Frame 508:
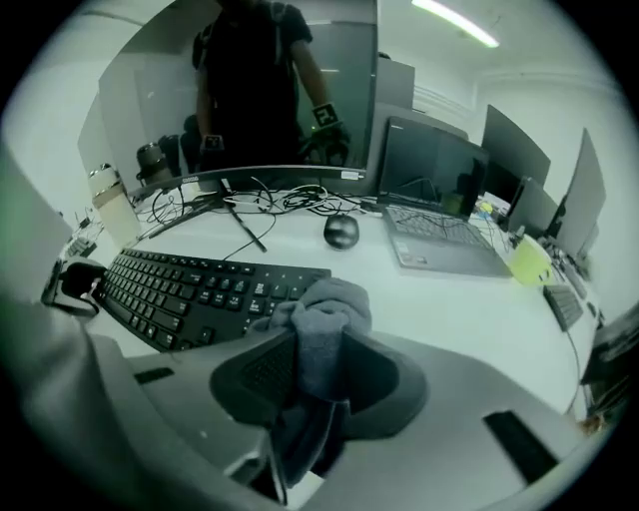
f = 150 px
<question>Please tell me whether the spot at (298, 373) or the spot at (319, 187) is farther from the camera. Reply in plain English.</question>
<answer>The farther one is the spot at (319, 187).</answer>
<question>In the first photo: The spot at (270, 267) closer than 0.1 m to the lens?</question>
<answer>no</answer>
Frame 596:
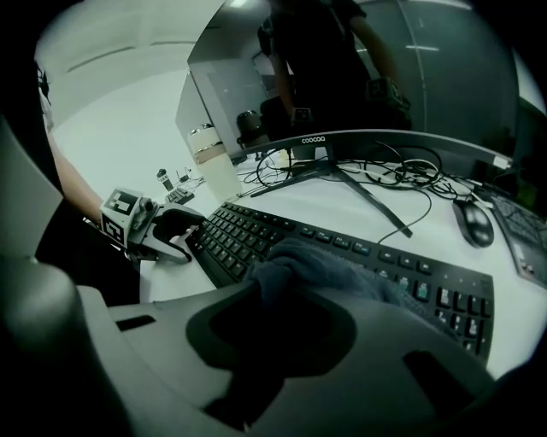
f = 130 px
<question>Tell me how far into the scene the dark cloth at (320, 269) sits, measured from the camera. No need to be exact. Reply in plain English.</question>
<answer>Depth: 0.10 m.</answer>
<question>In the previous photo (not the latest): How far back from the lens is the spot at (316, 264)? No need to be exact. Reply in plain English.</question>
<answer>The spot at (316, 264) sits about 0.22 m away.</answer>
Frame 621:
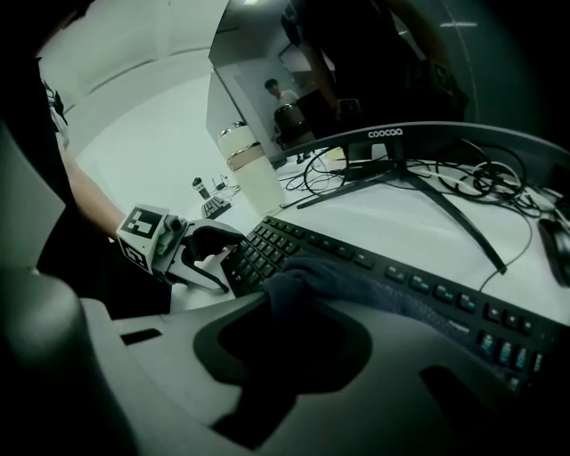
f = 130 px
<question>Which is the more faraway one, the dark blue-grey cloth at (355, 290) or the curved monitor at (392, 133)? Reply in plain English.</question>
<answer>the curved monitor</answer>
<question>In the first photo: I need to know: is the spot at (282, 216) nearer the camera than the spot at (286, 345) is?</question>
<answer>no</answer>
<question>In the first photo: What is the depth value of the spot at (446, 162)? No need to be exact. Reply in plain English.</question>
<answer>0.28 m from the camera.</answer>
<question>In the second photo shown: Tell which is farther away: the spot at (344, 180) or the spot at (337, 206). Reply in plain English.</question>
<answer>The spot at (344, 180) is further.</answer>
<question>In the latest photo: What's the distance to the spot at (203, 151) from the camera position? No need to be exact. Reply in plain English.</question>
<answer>It's roughly 1.51 m from the lens.</answer>
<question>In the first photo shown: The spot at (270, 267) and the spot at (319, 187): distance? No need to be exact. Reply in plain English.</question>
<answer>Roughly 0.29 m.</answer>
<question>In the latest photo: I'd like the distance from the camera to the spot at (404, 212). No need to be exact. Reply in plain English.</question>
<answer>The depth is 0.15 m.</answer>
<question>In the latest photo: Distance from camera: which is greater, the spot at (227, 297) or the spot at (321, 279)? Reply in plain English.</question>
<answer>The spot at (227, 297) is further away.</answer>
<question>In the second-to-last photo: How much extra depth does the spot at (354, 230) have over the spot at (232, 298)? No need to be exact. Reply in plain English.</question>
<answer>0.09 m behind.</answer>
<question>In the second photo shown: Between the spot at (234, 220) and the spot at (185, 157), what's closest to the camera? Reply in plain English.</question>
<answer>I'd say the spot at (234, 220).</answer>
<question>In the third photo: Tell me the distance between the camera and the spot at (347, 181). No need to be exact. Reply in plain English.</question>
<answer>Its depth is about 0.29 m.</answer>
